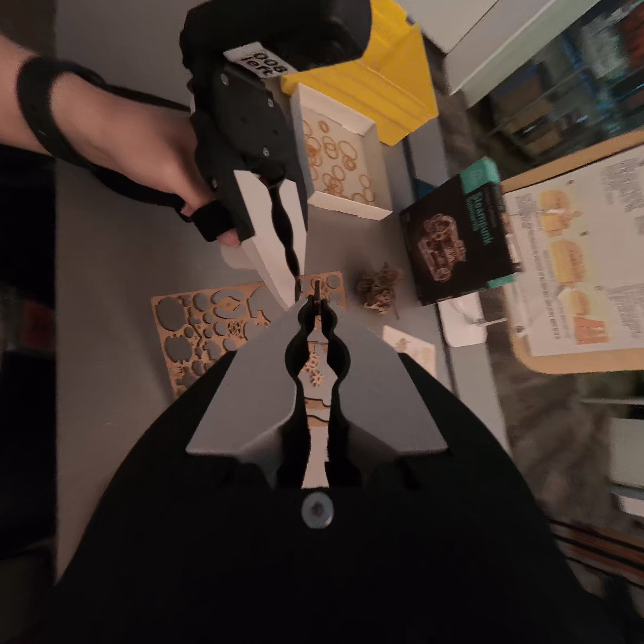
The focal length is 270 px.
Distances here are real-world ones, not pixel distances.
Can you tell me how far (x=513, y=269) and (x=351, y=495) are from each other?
459 millimetres

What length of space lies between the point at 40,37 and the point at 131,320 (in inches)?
54.09

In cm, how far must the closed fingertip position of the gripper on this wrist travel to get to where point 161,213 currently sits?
25.9

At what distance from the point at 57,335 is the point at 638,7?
452.4 centimetres

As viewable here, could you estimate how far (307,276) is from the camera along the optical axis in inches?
7.93

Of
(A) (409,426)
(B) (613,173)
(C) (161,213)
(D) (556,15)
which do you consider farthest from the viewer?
(D) (556,15)

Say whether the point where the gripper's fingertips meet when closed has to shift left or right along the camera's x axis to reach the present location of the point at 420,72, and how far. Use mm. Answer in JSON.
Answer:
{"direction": "right", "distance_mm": 194}

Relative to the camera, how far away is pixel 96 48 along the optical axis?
29.8 cm

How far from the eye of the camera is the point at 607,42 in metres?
2.264

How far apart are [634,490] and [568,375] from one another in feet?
4.421

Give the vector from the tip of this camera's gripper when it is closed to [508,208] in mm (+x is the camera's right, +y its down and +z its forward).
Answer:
(325, -183, 314)

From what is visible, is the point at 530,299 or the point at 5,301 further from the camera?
the point at 530,299

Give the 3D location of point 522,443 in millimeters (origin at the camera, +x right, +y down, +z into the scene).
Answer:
(1549, 942, 2092)

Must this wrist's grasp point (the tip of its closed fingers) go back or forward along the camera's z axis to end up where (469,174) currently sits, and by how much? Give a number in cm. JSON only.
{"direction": "forward", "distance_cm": 28.4}

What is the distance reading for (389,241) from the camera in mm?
523

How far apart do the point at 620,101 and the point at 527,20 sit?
5.864ft

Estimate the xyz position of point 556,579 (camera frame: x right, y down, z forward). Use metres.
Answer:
(0.039, 0.043, 0.045)

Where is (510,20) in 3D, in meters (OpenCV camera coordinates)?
(1.619, -2.591, 2.323)

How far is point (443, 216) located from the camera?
1.570 ft

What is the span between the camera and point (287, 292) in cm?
19.9

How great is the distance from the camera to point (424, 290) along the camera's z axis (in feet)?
1.737

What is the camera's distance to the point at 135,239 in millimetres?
286

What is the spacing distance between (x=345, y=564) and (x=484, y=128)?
416.2cm

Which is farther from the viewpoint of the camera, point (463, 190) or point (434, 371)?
point (434, 371)

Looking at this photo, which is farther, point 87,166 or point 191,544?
point 87,166

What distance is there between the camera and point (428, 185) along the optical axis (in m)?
0.644

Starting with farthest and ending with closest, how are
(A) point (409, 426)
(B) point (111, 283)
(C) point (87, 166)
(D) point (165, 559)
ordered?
(B) point (111, 283) > (C) point (87, 166) > (A) point (409, 426) > (D) point (165, 559)
